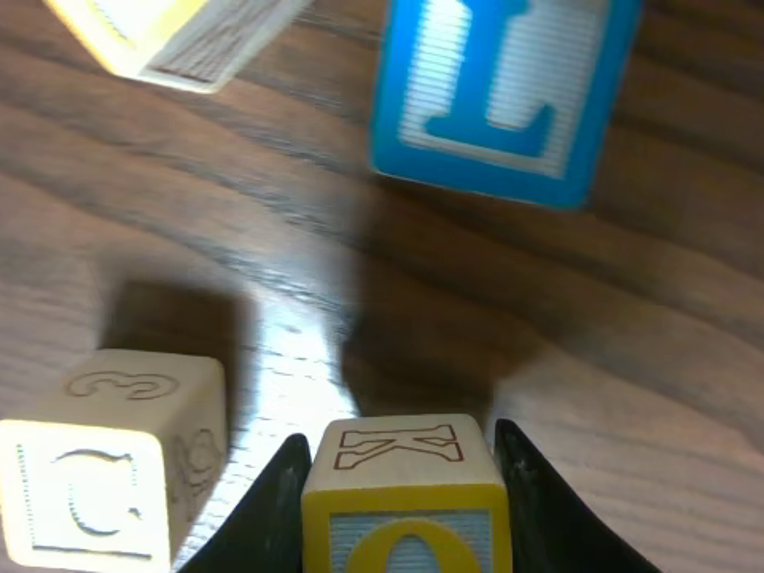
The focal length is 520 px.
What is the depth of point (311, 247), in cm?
10.4
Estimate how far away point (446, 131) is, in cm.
6.8
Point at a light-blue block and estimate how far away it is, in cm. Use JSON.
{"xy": [498, 80], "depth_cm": 6.5}
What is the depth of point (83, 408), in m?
0.089
